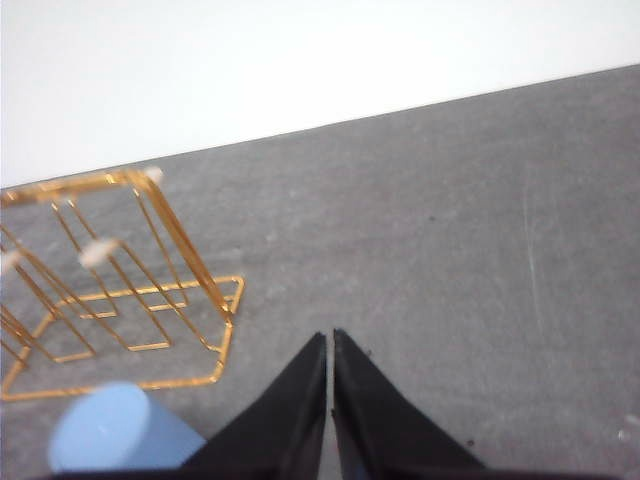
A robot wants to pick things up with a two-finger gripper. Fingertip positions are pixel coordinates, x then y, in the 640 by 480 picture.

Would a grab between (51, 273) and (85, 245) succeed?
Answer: No

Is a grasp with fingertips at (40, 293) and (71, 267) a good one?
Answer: Yes

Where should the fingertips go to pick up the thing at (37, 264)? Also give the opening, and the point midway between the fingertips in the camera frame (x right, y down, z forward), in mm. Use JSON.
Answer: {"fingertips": [[36, 297], [71, 272]], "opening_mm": 36, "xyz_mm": [-256, 43, 425]}

